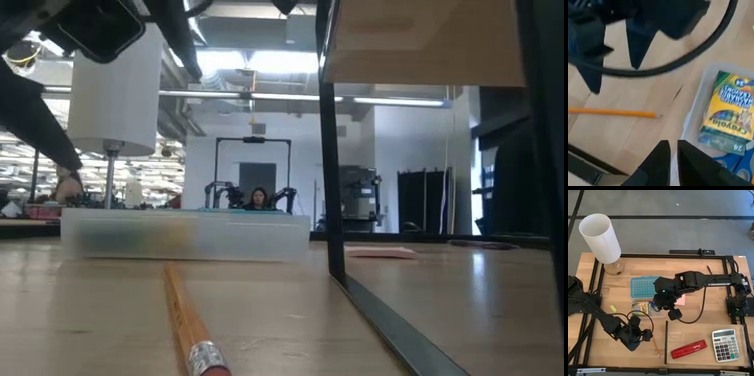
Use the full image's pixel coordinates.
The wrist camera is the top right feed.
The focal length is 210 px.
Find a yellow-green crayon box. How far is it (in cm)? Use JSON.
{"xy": [732, 107], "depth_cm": 31.1}
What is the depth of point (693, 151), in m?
0.09
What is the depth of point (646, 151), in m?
0.34
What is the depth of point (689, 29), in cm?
18.9
